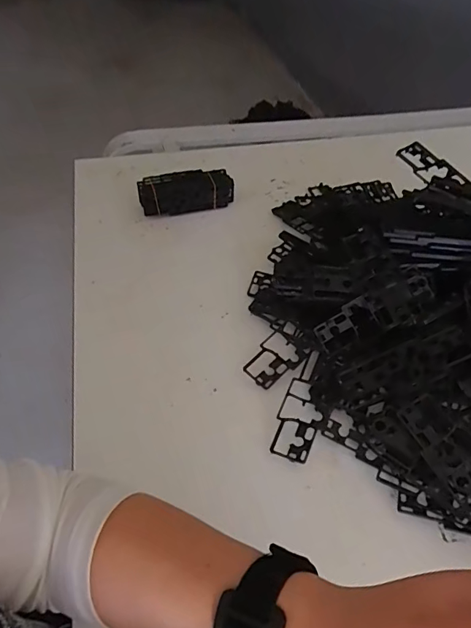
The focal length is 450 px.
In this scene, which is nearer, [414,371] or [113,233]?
[414,371]

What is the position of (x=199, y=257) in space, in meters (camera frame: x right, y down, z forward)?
(-0.047, -0.073, 0.589)

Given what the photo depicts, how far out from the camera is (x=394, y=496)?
38.7 centimetres

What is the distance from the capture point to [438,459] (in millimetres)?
370

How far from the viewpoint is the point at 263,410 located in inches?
17.19

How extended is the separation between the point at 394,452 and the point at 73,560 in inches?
10.45

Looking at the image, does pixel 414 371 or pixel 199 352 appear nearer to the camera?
pixel 414 371

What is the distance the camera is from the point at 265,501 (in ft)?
1.289

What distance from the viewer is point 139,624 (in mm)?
252

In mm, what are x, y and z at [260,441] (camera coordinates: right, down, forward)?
(23, 117, 416)

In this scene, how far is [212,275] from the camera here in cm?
56.4

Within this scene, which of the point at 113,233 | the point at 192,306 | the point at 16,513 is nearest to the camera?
the point at 16,513

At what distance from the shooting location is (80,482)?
1.014ft

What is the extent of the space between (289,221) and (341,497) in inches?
14.87

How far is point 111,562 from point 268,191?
558mm

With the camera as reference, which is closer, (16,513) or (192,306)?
(16,513)

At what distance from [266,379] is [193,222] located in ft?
0.954

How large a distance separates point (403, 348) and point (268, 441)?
0.154 m

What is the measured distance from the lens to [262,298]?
1.740ft

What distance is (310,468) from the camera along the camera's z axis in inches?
15.73

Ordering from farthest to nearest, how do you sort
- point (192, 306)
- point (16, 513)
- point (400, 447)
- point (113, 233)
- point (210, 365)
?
1. point (113, 233)
2. point (192, 306)
3. point (210, 365)
4. point (400, 447)
5. point (16, 513)

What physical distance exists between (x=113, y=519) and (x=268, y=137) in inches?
33.09

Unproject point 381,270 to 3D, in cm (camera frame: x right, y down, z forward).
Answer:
(15.0, -4.4, 46.7)
